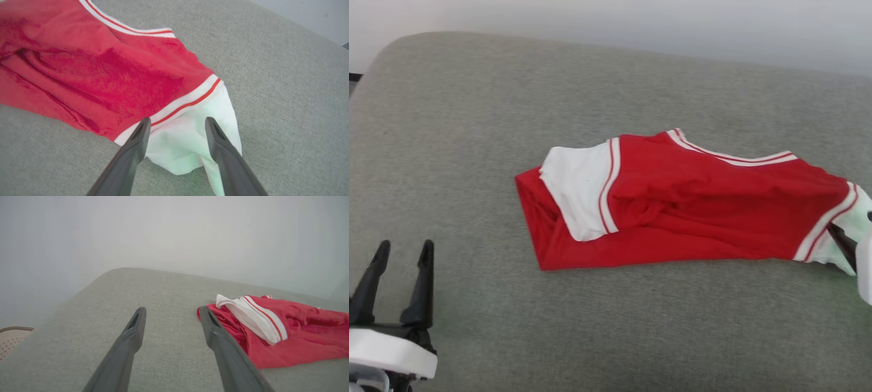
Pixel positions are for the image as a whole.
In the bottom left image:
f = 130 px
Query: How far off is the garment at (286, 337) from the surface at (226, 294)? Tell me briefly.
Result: Somewhere around 162 mm.
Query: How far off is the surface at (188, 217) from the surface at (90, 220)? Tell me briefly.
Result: Somewhere around 400 mm.
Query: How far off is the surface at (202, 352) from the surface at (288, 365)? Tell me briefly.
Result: Somewhere around 138 mm.
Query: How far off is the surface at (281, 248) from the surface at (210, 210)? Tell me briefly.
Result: Somewhere around 334 mm.
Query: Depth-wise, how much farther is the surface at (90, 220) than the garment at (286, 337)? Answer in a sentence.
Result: The surface at (90, 220) is farther by 326 mm.
